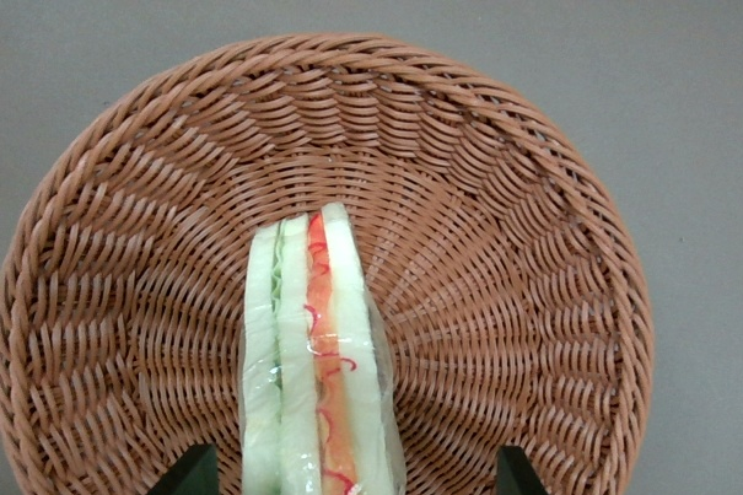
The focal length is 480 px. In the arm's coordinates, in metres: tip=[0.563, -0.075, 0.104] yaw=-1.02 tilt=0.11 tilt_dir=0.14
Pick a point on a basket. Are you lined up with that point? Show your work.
Basket: pixel (506, 279)
Spot straight below the gripper: (360, 453)
Error right in the image ≈ 0.076 m
Error up in the image ≈ 0.057 m
Image right, in the arm's axes = (cos(yaw), sin(yaw)) = (cos(-1.02), sin(-1.02)) = (0.523, -0.852)
Image up, in the arm's axes = (-sin(yaw), cos(yaw)) = (0.852, 0.523)
Move = error right × image right + error up × image up = 0.076 × (0.523, -0.852) + 0.057 × (0.852, 0.523) = (0.088, -0.035) m
New position = tip + move = (0.563, -0.075) + (0.088, -0.035) = (0.651, -0.110) m
Length of the move = √(0.088² + (-0.035)²) = 0.095 m
Lined up (within 0.02 m)? 0.095 ≥ 0.02, so no
